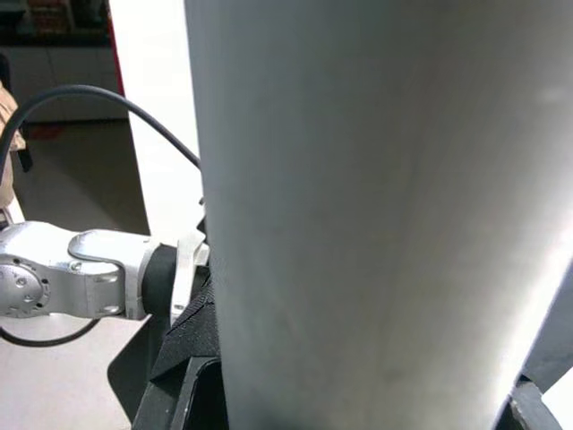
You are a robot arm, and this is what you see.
When the spot at pixel (85, 254) and the spot at pixel (184, 330) are compared by camera distance, the farther is the spot at pixel (85, 254).
Seen from the camera, the spot at pixel (124, 292) lies at a depth of 263 mm.
Compared with the spot at pixel (285, 282), the spot at pixel (122, 245) is farther from the lens by 214 mm.
From the spot at pixel (122, 245) to the spot at pixel (285, 282) it is 245 mm.
The z-distance from the camera to the spot at pixel (138, 262) is 255 mm.
The spot at pixel (153, 259) has a depth from the camera of 261 mm.
Straight-line distance, the spot at pixel (124, 292) to the spot at pixel (153, 259): 33 mm.
